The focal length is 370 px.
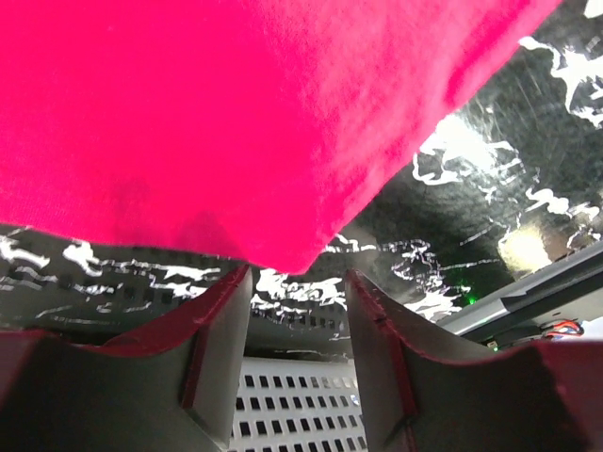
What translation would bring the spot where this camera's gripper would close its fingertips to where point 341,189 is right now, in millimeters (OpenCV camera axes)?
(15, -33, -24)

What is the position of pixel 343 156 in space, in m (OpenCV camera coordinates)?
(0.013, -0.022, 0.114)

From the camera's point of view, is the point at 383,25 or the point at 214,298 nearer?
the point at 383,25

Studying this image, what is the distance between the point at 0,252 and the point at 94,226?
0.119ft

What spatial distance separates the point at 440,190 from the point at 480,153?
0.065ft

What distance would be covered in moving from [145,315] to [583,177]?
0.205 meters

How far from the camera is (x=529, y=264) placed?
21.3 centimetres

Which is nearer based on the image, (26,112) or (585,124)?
(26,112)

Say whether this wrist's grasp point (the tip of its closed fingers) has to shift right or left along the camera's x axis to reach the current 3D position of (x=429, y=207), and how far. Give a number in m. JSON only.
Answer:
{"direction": "right", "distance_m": 0.053}

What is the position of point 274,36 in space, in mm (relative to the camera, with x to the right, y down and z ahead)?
(-6, -43, 82)

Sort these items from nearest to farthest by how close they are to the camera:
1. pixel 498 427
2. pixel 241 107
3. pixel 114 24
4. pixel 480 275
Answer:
1. pixel 498 427
2. pixel 114 24
3. pixel 241 107
4. pixel 480 275

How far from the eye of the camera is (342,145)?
11.0cm

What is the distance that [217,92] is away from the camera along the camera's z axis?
3.55 inches

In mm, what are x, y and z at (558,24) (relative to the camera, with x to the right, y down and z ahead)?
(65, -52, 93)

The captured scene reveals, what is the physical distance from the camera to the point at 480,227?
168 millimetres

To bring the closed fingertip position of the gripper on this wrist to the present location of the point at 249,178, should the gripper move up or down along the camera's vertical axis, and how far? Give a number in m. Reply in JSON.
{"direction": "up", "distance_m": 0.035}

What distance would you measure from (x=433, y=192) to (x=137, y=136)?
0.105 meters

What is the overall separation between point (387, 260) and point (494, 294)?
13.1cm

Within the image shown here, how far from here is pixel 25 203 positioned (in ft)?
0.350

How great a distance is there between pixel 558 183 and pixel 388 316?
110 mm

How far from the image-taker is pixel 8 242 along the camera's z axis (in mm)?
121

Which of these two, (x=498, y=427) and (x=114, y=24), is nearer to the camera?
(x=498, y=427)

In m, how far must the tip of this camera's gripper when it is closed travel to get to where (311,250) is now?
0.012

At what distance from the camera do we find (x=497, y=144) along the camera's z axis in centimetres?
12.5

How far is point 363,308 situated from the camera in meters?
0.111

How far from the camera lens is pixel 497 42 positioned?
3.64 inches

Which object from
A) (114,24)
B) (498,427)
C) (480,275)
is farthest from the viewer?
(480,275)
